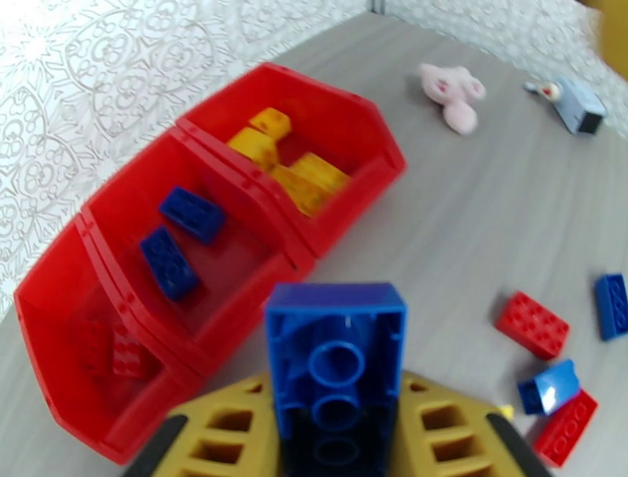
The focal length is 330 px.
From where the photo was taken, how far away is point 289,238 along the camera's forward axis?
228 mm

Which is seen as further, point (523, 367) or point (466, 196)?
point (466, 196)

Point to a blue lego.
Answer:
[336,346]

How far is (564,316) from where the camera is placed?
22.6 cm

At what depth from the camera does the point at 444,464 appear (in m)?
0.045

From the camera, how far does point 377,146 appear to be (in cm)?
28.2

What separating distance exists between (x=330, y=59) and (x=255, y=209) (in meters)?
0.322

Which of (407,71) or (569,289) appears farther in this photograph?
(407,71)

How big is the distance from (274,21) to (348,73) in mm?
164

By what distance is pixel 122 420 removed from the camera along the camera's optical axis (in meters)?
0.168

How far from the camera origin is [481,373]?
0.701 feet

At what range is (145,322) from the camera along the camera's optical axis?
0.175m

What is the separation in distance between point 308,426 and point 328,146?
29.6 cm

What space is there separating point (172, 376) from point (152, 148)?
0.634 ft

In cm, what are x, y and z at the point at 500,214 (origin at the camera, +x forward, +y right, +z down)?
(28.5, 16.5, -1.3)

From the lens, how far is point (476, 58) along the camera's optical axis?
0.439 m

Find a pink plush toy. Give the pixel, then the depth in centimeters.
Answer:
(451, 91), 33.3 centimeters

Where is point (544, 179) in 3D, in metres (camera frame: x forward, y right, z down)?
(0.304, 0.242, -0.055)

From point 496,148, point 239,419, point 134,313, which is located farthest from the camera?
point 496,148
